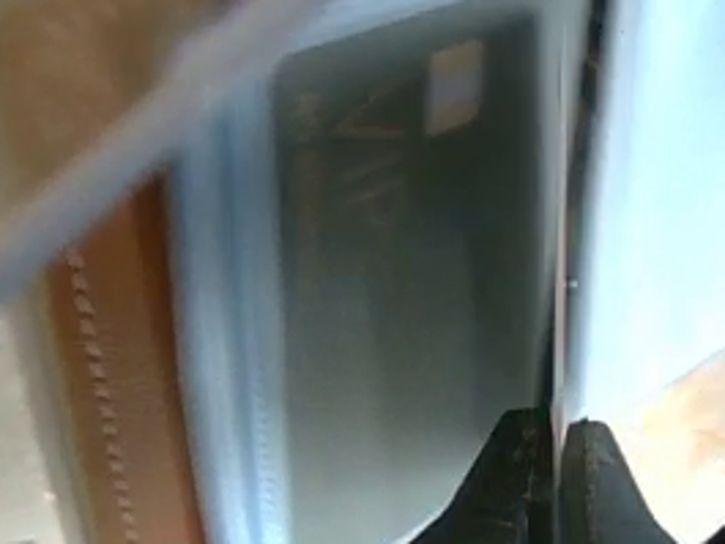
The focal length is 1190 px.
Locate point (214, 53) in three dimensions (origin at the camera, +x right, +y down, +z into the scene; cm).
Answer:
(-1.5, -2.3, 12.8)

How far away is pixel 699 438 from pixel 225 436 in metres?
0.152

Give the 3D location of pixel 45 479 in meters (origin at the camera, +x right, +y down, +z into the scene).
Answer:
(-0.036, 0.024, 0.143)

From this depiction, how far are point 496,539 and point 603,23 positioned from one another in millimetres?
81

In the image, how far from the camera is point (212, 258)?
0.135 metres

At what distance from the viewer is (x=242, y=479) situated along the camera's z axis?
0.152 m

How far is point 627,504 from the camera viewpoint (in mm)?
108

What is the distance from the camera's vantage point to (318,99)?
134 mm

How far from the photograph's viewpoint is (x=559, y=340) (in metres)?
0.183

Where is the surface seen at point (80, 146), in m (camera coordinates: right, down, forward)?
(-0.028, -0.013, 0.125)

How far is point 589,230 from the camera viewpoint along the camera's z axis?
172mm

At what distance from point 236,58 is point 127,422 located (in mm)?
43

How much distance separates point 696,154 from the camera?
0.590ft

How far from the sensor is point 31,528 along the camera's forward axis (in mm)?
145

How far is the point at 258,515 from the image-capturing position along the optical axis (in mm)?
158

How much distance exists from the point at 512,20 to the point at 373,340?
0.045 m
